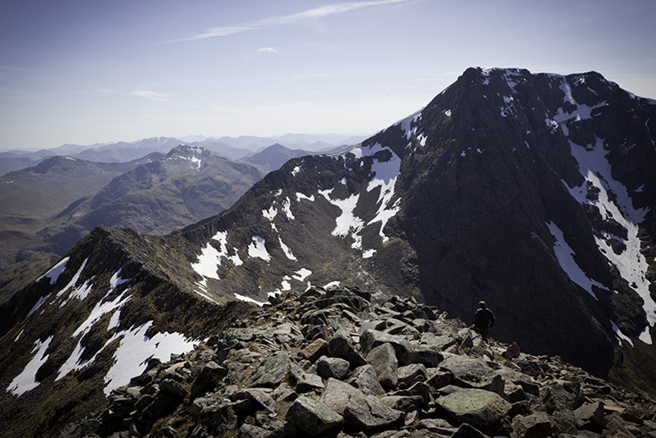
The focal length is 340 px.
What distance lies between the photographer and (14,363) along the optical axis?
55.6 meters

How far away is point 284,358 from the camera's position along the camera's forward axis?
1466cm

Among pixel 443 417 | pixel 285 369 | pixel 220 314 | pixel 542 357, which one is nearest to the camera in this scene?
pixel 443 417

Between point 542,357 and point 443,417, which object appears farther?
point 542,357

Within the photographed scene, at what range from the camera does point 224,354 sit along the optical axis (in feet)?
56.3

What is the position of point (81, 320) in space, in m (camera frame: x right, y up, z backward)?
(-40.98, -17.03, -55.10)

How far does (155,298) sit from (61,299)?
3198 cm

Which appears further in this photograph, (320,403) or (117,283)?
(117,283)

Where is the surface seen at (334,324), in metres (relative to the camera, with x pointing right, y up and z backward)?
(0.33, -6.15, -19.33)

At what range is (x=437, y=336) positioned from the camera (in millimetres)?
19686

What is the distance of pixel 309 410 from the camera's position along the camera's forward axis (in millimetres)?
10213

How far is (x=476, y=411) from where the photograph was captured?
1057 centimetres

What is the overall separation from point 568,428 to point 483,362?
3398 millimetres

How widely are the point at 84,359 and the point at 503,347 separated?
171ft

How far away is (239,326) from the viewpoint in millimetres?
24722

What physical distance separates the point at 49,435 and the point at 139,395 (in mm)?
30442

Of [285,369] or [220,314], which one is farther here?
[220,314]

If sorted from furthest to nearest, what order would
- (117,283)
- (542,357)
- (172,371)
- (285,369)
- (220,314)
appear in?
(117,283) > (220,314) > (542,357) > (172,371) > (285,369)

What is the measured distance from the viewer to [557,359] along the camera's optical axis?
29903mm

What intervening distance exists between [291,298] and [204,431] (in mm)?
16953

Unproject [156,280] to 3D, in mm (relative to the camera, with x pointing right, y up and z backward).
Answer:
(-27785, -10107, -53914)

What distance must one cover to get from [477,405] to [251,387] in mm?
8208

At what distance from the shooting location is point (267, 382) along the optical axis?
13356 mm
